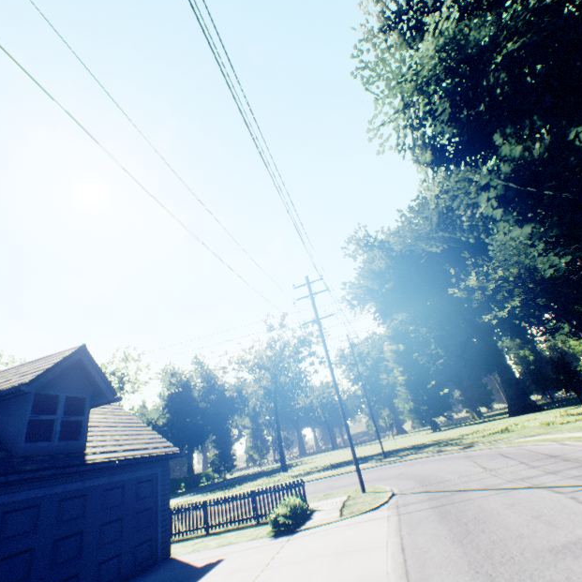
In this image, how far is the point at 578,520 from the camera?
6.24 meters

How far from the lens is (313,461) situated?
50464 millimetres

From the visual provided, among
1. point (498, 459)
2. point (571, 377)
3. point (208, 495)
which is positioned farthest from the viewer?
point (208, 495)

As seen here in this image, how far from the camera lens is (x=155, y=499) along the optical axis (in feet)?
37.8

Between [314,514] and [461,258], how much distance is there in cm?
4023

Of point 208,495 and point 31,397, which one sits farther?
point 208,495

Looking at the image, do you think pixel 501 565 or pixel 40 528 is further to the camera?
pixel 40 528

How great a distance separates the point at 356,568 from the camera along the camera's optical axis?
21.0 feet

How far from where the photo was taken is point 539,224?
19539 millimetres

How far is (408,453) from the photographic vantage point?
91.3 feet

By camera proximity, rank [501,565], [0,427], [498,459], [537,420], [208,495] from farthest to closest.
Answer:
[208,495] > [537,420] > [498,459] > [0,427] > [501,565]

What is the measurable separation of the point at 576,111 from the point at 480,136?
461cm

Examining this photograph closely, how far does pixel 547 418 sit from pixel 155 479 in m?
35.1

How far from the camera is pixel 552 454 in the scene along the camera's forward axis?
13.1 metres

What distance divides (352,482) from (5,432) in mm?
17402

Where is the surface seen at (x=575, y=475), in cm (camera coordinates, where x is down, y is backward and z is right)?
(575, -928, 888)

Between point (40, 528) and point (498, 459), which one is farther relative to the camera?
point (498, 459)

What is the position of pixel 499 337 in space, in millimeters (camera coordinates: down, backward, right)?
(8463, -53702, 37523)

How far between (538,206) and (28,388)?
2575 cm

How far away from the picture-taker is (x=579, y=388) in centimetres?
2625

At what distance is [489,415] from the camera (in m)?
64.5

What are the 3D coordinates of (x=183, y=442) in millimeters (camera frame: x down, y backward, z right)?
(29230, -57999, -20664)

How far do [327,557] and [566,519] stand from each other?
5.35m
